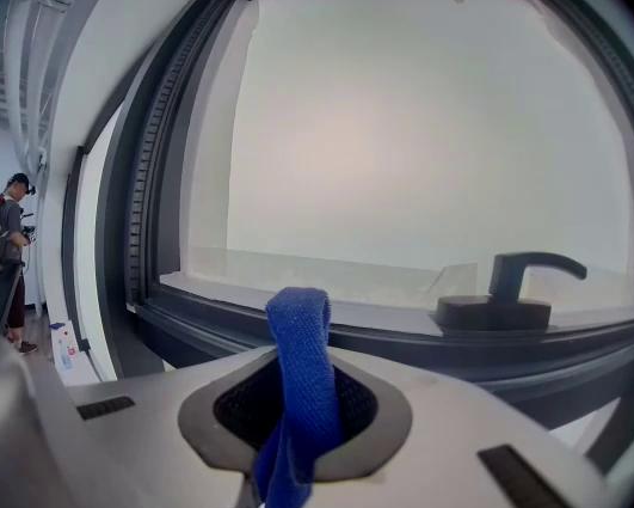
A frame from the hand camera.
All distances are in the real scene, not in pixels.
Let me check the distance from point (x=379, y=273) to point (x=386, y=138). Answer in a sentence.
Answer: The straight-line distance between point (x=379, y=273) and point (x=386, y=138) is 137 millimetres.
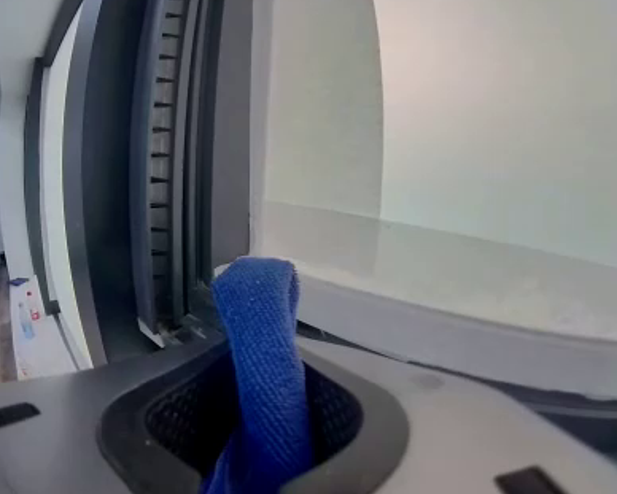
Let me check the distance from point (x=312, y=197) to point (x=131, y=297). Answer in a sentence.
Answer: The straight-line distance between point (x=312, y=197) and point (x=131, y=297) is 143 millimetres.
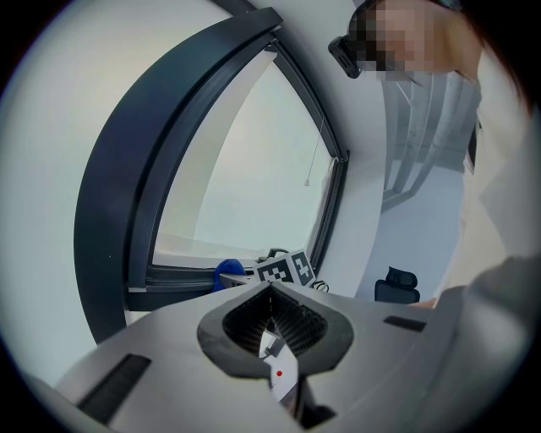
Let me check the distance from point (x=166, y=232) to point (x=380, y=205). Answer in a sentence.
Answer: The straight-line distance between point (x=166, y=232) and point (x=380, y=205) is 971 millimetres.
